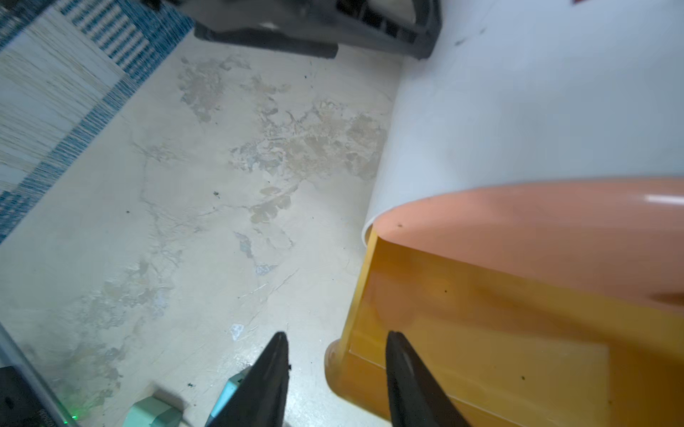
1. Compute the distance between the fingertips and the yellow drawer at <481, 332>.
~0.123 meters
